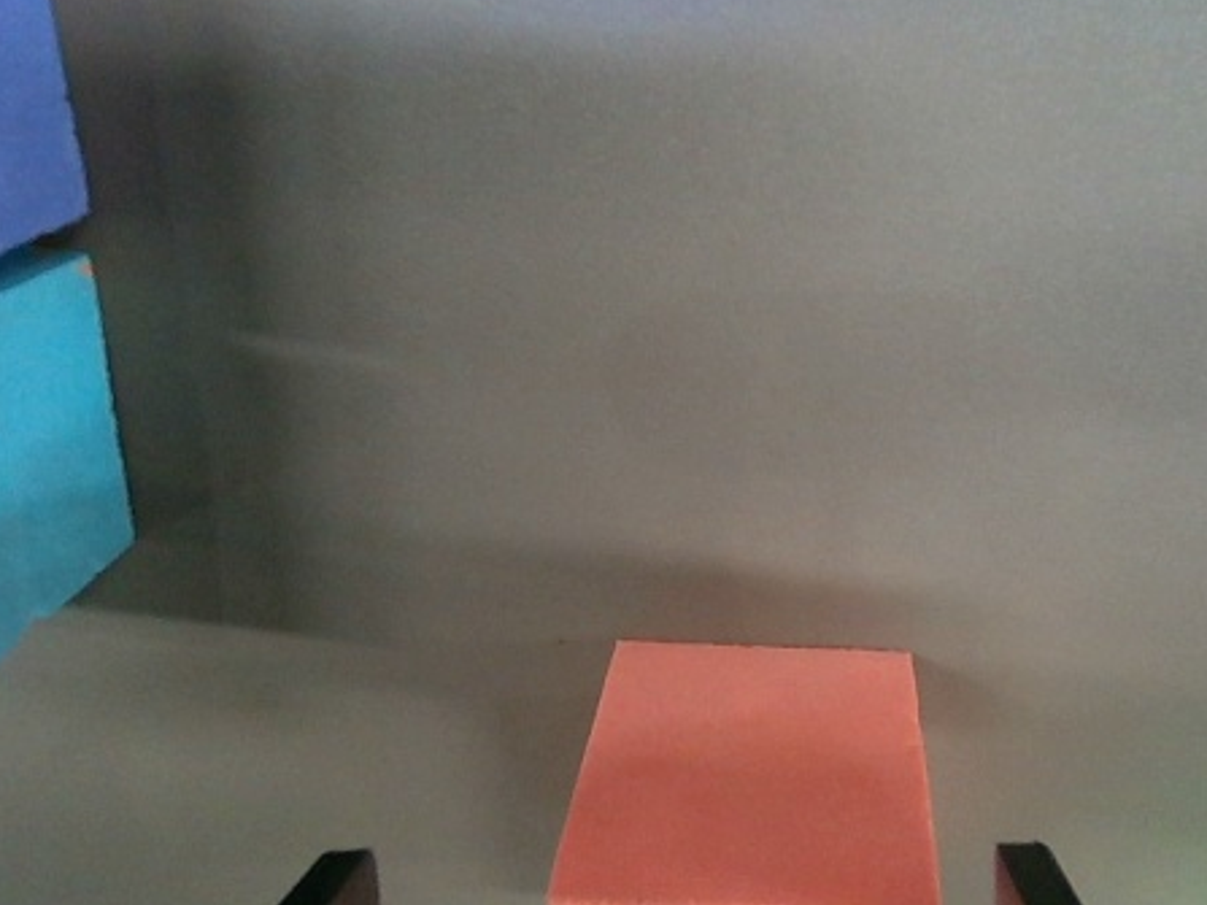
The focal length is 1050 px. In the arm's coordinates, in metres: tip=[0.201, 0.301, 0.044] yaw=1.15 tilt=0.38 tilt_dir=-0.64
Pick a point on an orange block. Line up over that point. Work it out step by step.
Orange block: at (749, 868)
Spot straight below the gripper: (690, 860)
Error right in the picture: about 0.010 m
Error up in the picture: about 0.007 m
Picture right, in the arm's axes = (cos(yaw), sin(yaw)) = (cos(1.15), sin(1.15)) = (0.408, 0.913)
Picture up, in the arm's axes = (-sin(yaw), cos(yaw)) = (-0.913, 0.408)
Move = error right * picture right + error up * picture up = 0.010 * (0.408, 0.913) + 0.007 * (-0.913, 0.408) = (-0.002, 0.012) m
Target = tip + move = (0.201, 0.301) + (-0.002, 0.012) = (0.199, 0.313) m
Length of the move = sqrt((-0.002)^2 + 0.012^2) = 0.012 m
Lined up to begin with (within 0.02 m)? 0.012 < 0.02, so yes
